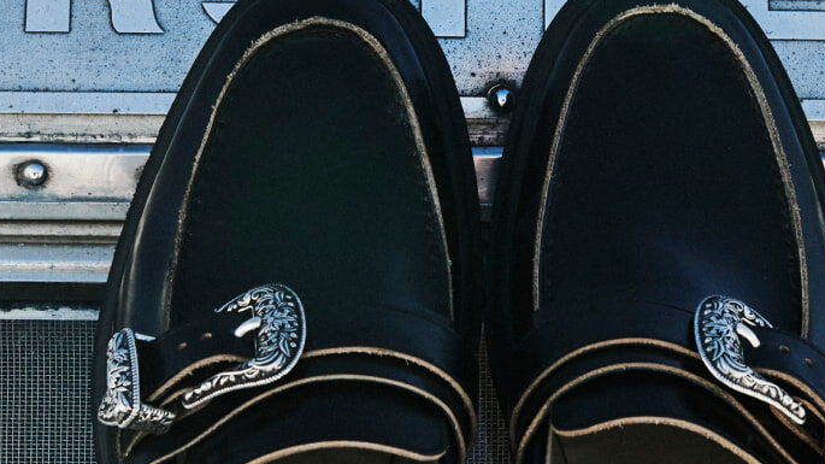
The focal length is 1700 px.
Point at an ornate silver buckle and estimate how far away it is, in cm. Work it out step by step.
Pixel: (245, 374)
Endpoints: (100, 406), (304, 317)
Apparent size = sqrt((304 - 100)^2 + (406 - 317)^2) = 223 px
Physical size: about 5.5 cm
Depth = focal length * physical size / apparent size = 1700 * 5.5 / 223 = 41.9 cm
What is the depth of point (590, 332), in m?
0.43
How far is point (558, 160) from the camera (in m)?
0.47
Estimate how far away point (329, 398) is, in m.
0.42
